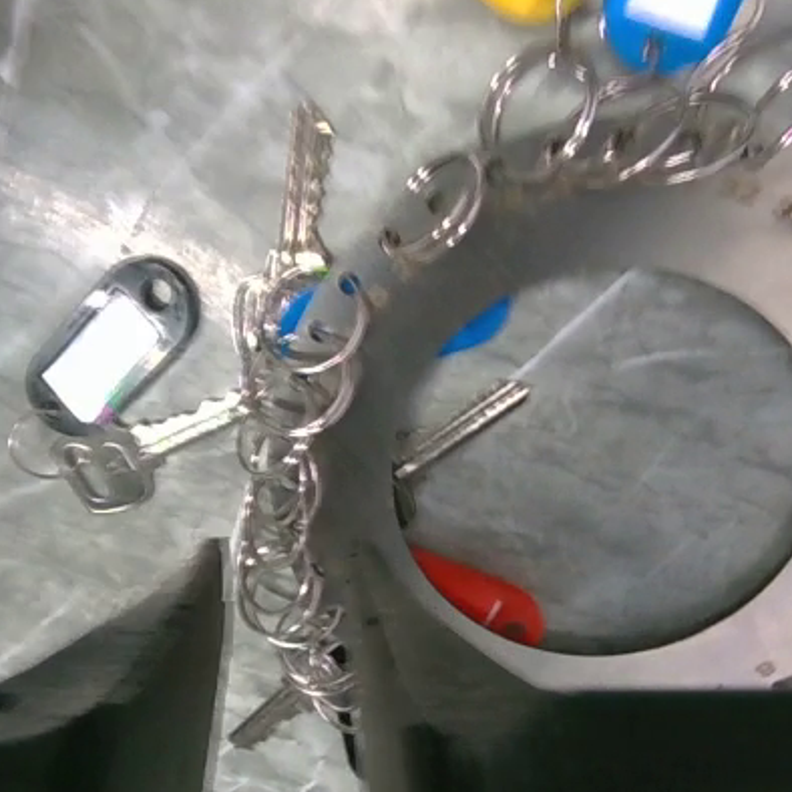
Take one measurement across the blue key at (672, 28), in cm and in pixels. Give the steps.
True size: about 2.0 cm
Edge pixels: (606, 28), (730, 28)
Size in the image = 730 - 606 = 124 px
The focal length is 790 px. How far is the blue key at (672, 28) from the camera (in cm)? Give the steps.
Distance from the camera = focal length * true size / size in the image = 790 * 2.0 / 124 = 12.7 cm
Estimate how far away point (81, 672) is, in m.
0.09
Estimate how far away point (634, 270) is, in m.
0.15
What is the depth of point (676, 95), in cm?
14.0
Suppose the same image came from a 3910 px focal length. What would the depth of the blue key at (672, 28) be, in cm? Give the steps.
Distance from the camera = focal length * true size / size in the image = 3910 * 2.0 / 124 = 63.1 cm
